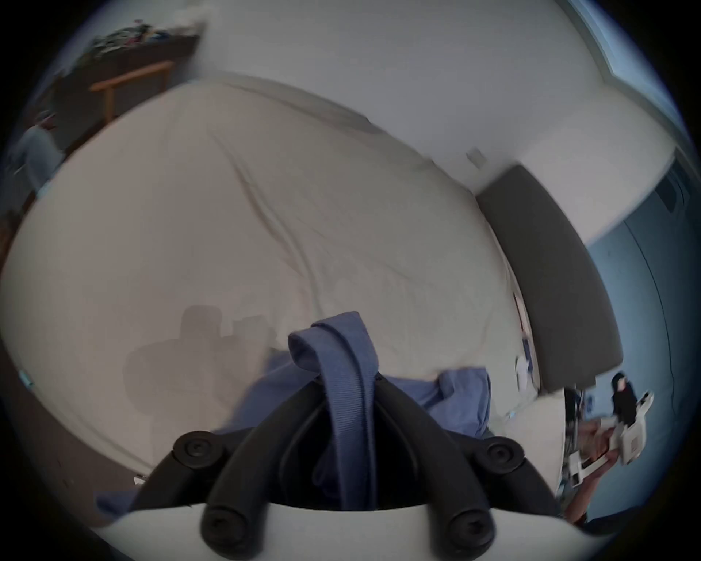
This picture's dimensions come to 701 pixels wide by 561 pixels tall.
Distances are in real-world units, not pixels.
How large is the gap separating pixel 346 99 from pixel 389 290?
3.770ft

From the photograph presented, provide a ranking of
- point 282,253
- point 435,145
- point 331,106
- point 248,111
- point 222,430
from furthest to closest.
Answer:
point 435,145 → point 331,106 → point 248,111 → point 282,253 → point 222,430

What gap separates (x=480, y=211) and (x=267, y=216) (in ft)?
4.909

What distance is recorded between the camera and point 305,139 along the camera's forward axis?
1.826 ft

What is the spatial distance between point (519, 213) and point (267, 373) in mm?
1532

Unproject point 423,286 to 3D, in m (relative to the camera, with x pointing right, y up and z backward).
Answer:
(0.176, -0.014, -0.484)

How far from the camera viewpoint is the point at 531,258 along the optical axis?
89.9 centimetres

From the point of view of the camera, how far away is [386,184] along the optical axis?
0.652 metres

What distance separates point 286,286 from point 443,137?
1375 mm

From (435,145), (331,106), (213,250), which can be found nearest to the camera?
(213,250)

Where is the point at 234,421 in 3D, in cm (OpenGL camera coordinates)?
(-13.8, -16.7, -18.6)

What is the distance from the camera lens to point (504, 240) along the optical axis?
108.9cm

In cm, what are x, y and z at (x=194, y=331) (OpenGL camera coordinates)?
(-20.0, -6.4, -21.2)

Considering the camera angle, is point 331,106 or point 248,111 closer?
point 248,111

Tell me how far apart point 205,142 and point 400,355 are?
0.655 m

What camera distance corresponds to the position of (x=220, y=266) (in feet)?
0.877

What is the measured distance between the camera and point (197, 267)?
0.814 feet

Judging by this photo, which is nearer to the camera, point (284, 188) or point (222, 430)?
point (222, 430)

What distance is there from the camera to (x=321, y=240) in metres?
0.387

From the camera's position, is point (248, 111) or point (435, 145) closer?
point (248, 111)

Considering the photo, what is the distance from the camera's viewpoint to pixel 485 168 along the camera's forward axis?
1.190 metres

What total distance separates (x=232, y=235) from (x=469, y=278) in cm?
70.0

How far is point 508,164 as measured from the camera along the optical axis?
1.101m
